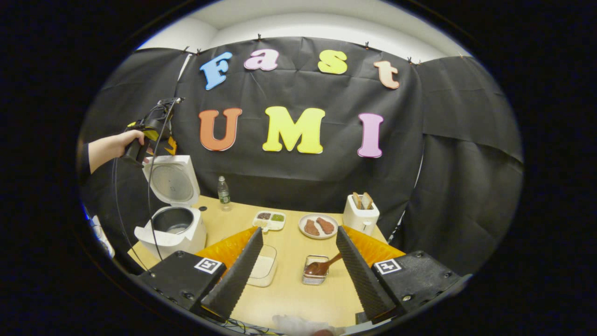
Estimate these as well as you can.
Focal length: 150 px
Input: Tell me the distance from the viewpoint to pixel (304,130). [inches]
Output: Approximately 34.3 inches
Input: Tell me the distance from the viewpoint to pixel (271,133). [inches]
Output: Approximately 33.9 inches
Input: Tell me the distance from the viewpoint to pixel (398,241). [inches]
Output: Approximately 36.6 inches
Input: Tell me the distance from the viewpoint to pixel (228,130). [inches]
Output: Approximately 32.1 inches
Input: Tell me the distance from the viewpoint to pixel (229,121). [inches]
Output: Approximately 31.6 inches
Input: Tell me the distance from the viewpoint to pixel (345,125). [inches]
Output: Approximately 33.9 inches
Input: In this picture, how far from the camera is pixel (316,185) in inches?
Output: Approximately 36.4 inches
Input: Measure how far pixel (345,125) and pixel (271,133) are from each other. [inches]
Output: Approximately 17.8 inches
